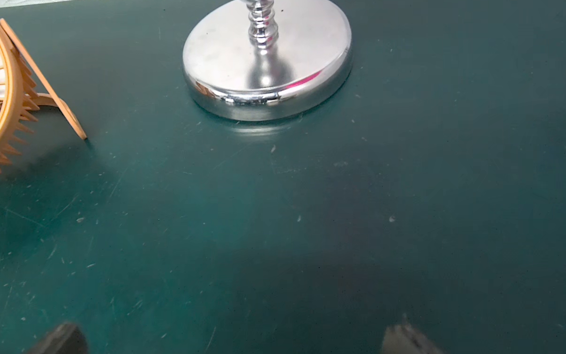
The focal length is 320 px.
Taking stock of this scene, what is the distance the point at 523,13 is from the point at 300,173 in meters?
0.256

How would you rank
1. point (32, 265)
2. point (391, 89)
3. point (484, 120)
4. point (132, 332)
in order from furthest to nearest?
point (391, 89), point (484, 120), point (32, 265), point (132, 332)

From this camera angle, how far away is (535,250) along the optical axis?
0.628 ft

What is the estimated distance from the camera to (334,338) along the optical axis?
0.539 ft

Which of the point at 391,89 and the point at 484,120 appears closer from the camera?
the point at 484,120

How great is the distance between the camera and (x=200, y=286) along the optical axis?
17.8cm

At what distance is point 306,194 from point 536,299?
0.118 meters

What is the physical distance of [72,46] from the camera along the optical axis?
340 mm

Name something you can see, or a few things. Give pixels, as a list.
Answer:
- chrome glass stand [265,54]

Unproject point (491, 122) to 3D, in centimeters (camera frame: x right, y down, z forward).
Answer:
(13.8, -3.5, 24.5)

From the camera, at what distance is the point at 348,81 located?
0.275 m

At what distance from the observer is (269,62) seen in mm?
257

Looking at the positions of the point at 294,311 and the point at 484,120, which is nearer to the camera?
the point at 294,311

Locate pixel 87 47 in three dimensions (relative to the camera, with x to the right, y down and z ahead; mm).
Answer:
(-232, -144, 335)

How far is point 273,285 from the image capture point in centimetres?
17.9

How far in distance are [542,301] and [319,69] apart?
178 mm

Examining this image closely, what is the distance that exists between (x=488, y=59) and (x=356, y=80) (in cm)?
10.3

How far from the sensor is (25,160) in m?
0.235
